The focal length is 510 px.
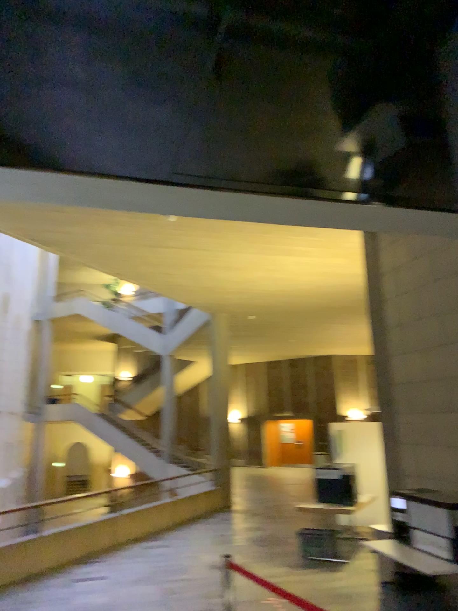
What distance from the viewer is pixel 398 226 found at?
2.55 m

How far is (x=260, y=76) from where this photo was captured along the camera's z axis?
1536mm

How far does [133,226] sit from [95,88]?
3.50ft

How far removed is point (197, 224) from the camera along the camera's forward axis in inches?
102

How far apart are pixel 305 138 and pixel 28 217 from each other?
1.41m

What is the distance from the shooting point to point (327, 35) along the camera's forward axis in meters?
1.38

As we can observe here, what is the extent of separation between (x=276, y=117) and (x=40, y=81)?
2.49ft

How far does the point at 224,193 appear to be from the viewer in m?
2.33

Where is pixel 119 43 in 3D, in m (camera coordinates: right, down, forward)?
(-0.30, -0.70, 1.39)

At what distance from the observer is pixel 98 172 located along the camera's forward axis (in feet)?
6.84

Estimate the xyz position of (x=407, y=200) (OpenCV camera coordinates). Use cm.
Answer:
(88, -48, 246)

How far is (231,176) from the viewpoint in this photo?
2213 mm

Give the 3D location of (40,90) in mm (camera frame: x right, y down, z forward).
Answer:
(-577, -641, 1560)

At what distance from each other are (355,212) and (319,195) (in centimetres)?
25

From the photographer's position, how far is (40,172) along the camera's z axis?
82.0 inches

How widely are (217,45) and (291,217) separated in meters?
1.18

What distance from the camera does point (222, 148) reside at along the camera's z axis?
1.97 meters
